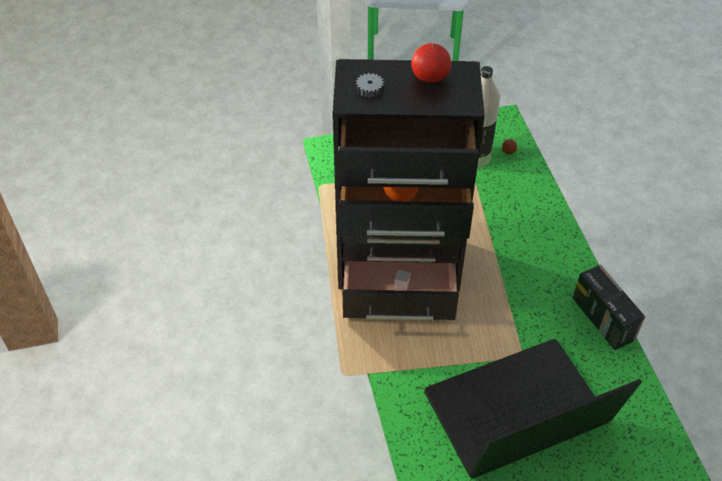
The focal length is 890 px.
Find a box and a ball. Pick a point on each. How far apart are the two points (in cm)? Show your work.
Box: at (608, 307), depth ≈ 205.6 cm
Ball: at (509, 146), depth ≈ 248.6 cm
Offset in the image plane ≈ 44.2 cm
Depth offset = 248.6 - 205.6 = 43.0 cm
Distance = sqrt(offset in the image plane^2 + depth offset^2) = sqrt(44.2^2 + 43.0^2) = 61.7 cm
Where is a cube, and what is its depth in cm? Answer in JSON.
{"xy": [401, 279], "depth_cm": 217.5}
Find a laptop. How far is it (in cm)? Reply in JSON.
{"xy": [519, 403], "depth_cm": 199.5}
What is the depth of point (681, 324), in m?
3.272
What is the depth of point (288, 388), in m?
3.100
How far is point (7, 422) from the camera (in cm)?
301.6
